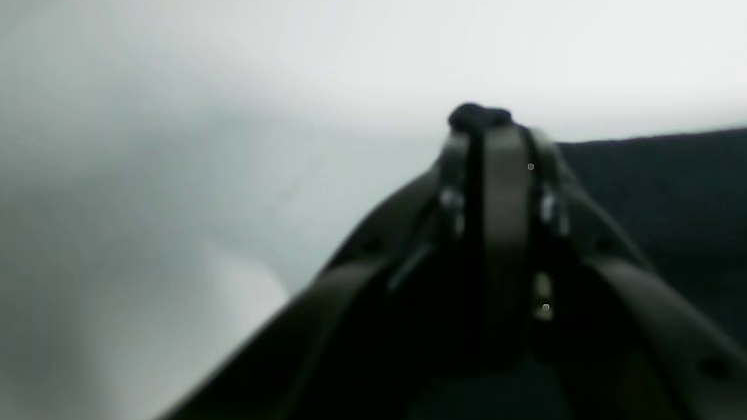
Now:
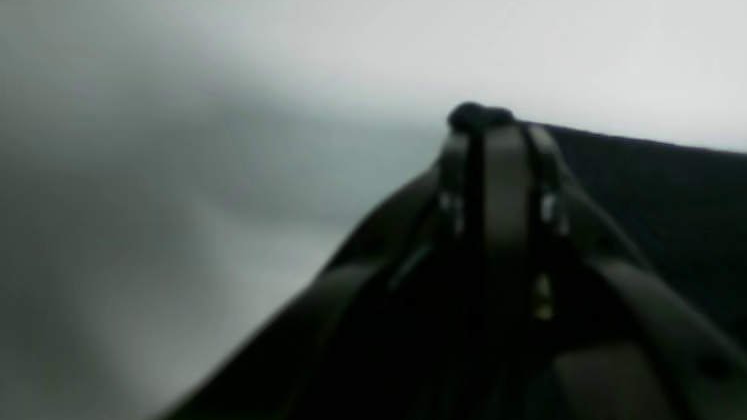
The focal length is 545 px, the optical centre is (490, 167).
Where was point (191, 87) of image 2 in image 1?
[96, 216]
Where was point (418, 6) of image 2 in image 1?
[364, 131]
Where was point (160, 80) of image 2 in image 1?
[60, 207]
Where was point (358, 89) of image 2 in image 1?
[292, 223]
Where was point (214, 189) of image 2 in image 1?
[112, 340]
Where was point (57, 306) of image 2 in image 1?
out of view
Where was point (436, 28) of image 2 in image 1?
[383, 156]
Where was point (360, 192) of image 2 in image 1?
hidden
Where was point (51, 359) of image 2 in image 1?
out of view
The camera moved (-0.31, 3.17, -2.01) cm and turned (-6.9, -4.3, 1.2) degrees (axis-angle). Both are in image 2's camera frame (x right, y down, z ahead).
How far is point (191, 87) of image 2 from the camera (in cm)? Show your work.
Match in image 1: (96, 216)
Lens distortion: small
Without the rotation = (96, 216) rotated by (6.9, 4.3, -1.2) degrees = (157, 157)
Disparity in y = 157 − 87 = 70 px
Pixels from centre = 157 − 167 = -10 px
Depth = (focal length × move down − pixels from centre × move ahead) / disparity = (545 × 3.17 − (-10) × (-2.01)) / 70 = (1727.65 − 20.1) / 70 = 1707.55 / 70 = 24.4 cm
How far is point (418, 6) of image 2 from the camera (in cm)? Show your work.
Match in image 1: (364, 131)
Lens distortion: small
Without the rotation = (364, 131) rotated by (6.9, 4.3, -1.2) degrees = (404, 67)
Disparity in y = 67 − 6 = 61 px
Pixels from centre = 67 − 167 = -100 px
Depth = (focal length × move down − pixels from centre × move ahead) / disparity = (545 × 3.17 − (-100) × (-2.01)) / 61 = (1727.65 − 201) / 61 = 1526.65 / 61 = 25.0 cm
